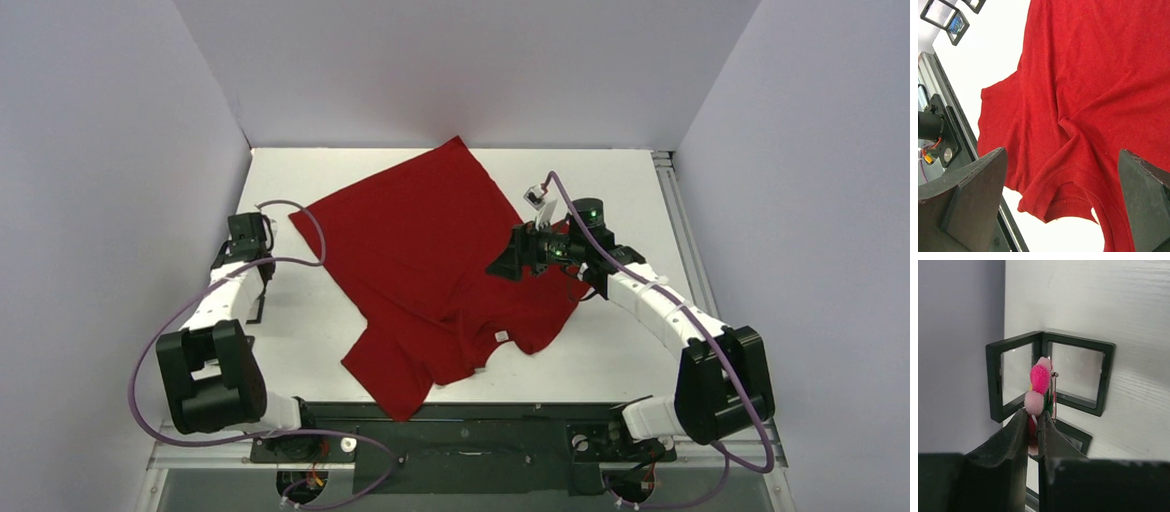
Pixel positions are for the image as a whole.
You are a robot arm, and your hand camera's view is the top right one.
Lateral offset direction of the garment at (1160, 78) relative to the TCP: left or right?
Right.
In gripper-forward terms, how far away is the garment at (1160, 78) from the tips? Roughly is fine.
Approx. 14cm.
